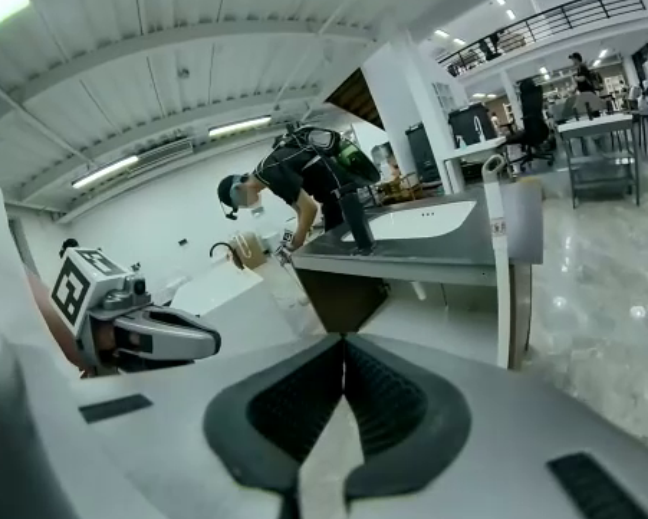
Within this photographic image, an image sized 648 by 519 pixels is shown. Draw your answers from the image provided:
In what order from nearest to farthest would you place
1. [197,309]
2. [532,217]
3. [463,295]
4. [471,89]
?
[532,217] → [463,295] → [197,309] → [471,89]

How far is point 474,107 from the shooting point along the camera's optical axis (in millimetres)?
1858

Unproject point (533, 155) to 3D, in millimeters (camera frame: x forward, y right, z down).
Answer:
(1783, 2609, -1204)

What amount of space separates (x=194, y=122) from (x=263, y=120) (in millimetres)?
1144

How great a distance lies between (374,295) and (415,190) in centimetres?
229.4

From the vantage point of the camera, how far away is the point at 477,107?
183.4 cm

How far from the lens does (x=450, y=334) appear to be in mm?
824

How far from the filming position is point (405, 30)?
5.757 feet

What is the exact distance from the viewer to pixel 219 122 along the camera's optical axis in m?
3.08

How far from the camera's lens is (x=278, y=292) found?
2665 mm

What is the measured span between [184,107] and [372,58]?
9.614ft

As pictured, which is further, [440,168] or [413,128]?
[413,128]

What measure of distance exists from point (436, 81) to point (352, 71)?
1855mm

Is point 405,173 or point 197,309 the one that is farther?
point 405,173

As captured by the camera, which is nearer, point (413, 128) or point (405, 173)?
point (413, 128)

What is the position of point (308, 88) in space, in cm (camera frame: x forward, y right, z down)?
(319.2, -35.6, -304.9)

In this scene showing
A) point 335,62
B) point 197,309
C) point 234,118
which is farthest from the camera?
point 234,118

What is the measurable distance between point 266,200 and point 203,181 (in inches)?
51.51

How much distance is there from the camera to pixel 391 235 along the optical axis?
26.25 inches

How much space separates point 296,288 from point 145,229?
3249 mm

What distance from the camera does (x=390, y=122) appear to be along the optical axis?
288.5cm

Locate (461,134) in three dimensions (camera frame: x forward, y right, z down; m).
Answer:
(2.149, 1.758, -1.564)

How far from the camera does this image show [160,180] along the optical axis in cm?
347.2
